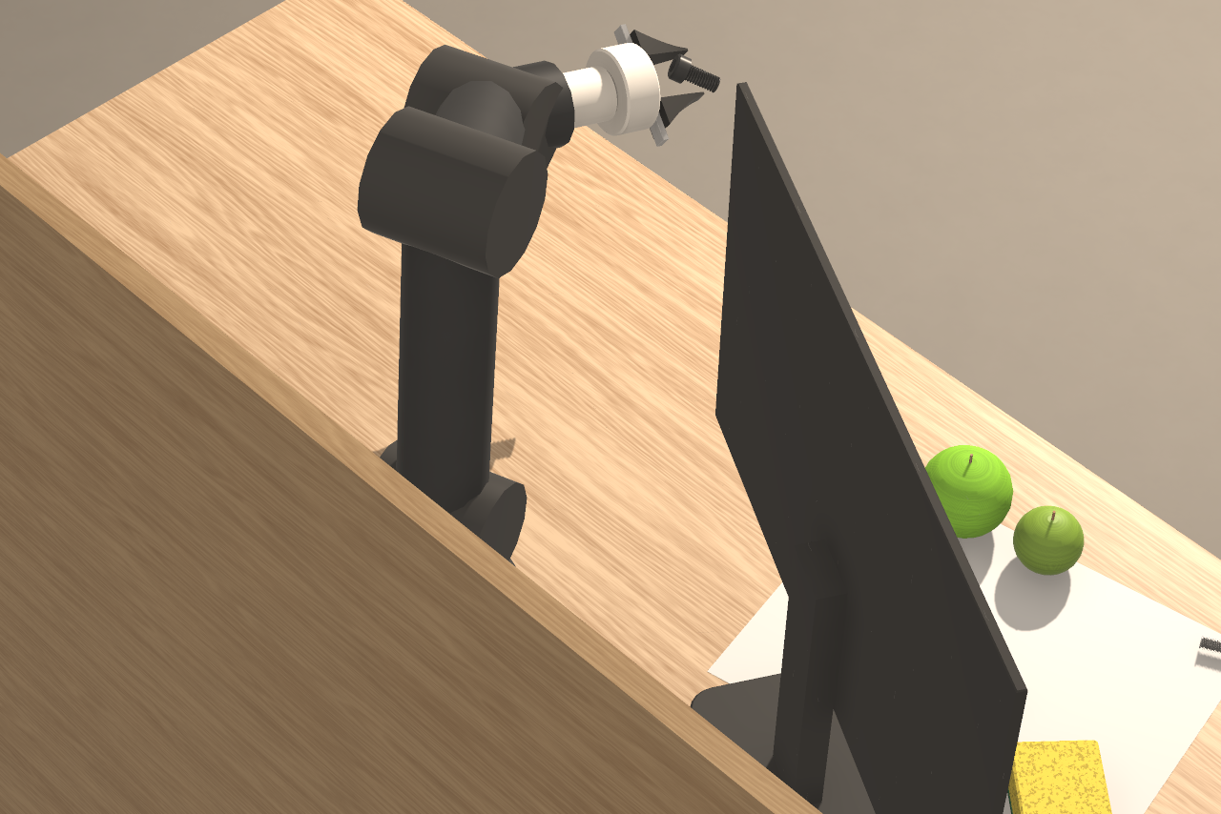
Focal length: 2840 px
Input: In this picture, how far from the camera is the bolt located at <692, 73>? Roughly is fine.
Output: 2.6 m
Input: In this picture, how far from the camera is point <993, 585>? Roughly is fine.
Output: 2.5 m
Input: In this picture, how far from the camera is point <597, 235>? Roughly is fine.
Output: 2.8 m
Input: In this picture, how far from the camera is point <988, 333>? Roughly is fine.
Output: 3.7 m
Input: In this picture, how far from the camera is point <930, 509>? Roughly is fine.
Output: 1.9 m
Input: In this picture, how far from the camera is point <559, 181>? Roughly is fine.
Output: 2.9 m
